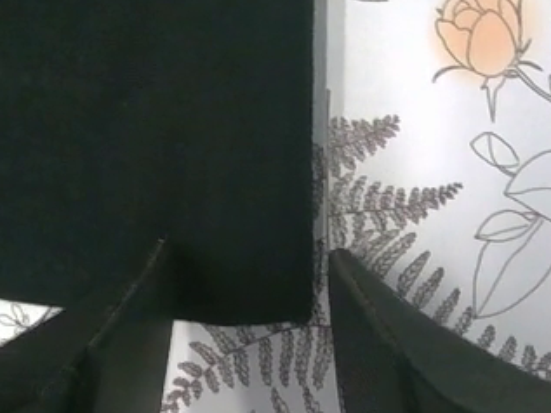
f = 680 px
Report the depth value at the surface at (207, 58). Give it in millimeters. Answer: 150 millimeters.
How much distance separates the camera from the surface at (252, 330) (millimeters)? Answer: 161 millimeters.
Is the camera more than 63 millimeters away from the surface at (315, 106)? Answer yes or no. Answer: Yes.
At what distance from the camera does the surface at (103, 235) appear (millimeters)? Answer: 162 millimeters.
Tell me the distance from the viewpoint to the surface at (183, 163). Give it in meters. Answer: 0.155 meters.
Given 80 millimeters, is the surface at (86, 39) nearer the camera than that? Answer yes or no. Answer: No.
